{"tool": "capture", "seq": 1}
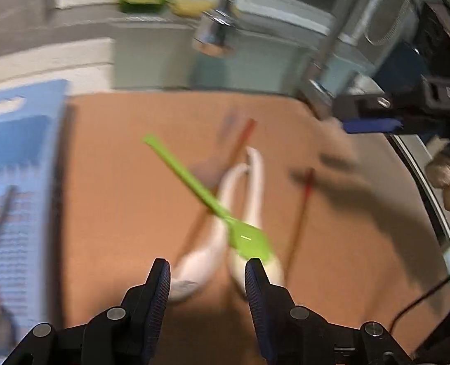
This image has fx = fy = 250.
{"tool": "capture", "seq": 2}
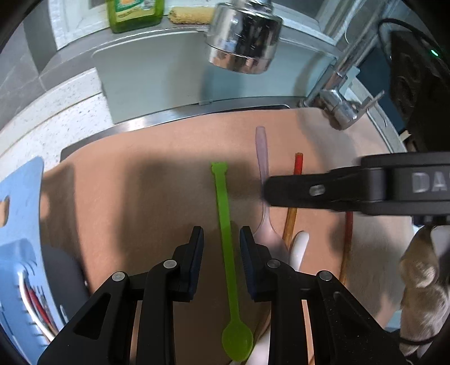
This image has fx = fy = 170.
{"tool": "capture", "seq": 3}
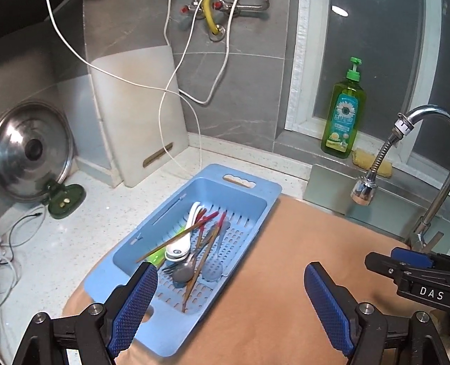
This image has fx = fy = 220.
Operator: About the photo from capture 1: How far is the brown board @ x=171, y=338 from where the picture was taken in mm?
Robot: 166 millimeters
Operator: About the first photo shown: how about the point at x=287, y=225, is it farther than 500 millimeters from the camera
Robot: nope
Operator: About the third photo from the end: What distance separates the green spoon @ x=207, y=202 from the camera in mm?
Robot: 232 millimeters
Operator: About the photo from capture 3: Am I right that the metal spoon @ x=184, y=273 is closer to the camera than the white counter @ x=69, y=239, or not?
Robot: yep
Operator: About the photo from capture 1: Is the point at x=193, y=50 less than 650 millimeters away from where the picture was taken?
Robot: yep
